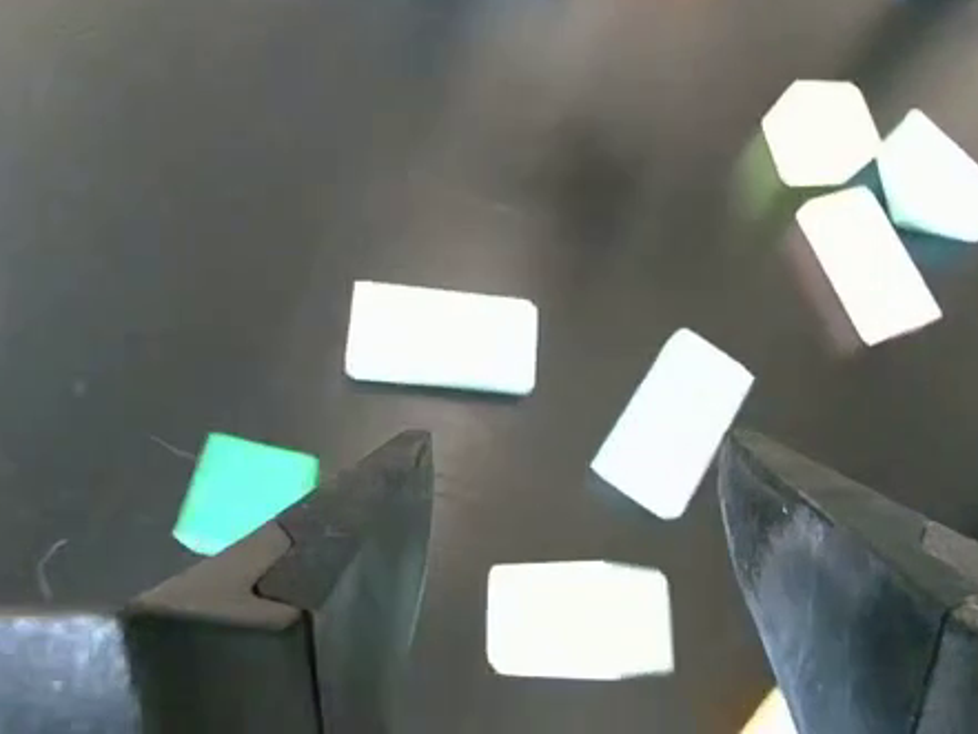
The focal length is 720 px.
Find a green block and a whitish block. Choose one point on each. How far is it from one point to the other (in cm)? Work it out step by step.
Green block: at (245, 491), depth ≈ 19.4 cm
Whitish block: at (577, 619), depth ≈ 22.4 cm
Offset in the image plane ≈ 10.3 cm
Depth offset = 22.4 − 19.4 = 3.0 cm
Total distance = √(offset in the image plane² + depth offset²) = √(10.3² + 3.0²) = 10.7 cm
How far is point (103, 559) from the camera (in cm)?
20.6
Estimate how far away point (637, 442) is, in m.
0.253
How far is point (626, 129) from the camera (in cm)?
30.7
